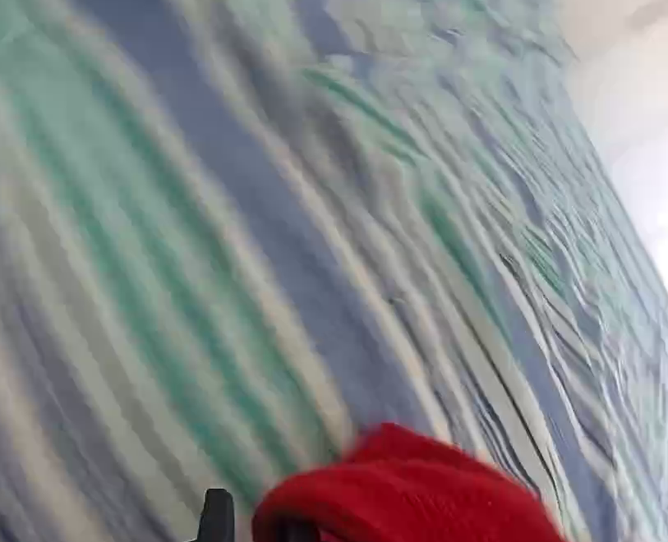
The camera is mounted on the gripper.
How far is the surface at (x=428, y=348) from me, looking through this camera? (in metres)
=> about 0.23 metres
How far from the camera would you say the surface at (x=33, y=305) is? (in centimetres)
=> about 12 centimetres
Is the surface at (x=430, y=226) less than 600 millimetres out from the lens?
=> yes
